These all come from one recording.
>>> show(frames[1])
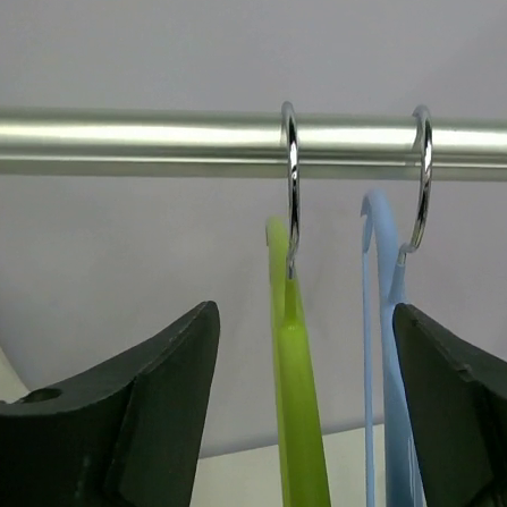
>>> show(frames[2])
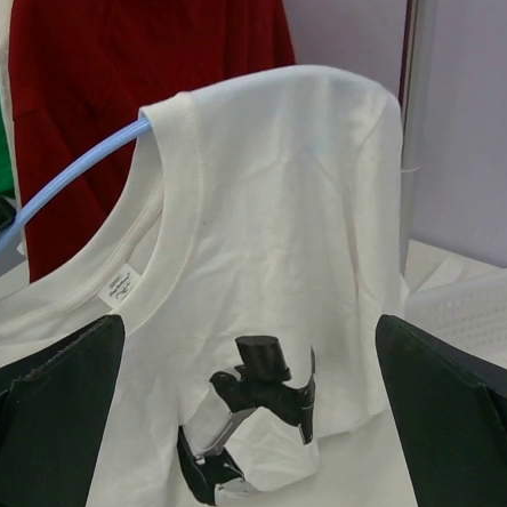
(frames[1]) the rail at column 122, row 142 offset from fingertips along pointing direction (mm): 25
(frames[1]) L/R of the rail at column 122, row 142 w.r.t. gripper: left
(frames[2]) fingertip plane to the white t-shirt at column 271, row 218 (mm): 120
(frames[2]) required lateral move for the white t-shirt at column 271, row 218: right
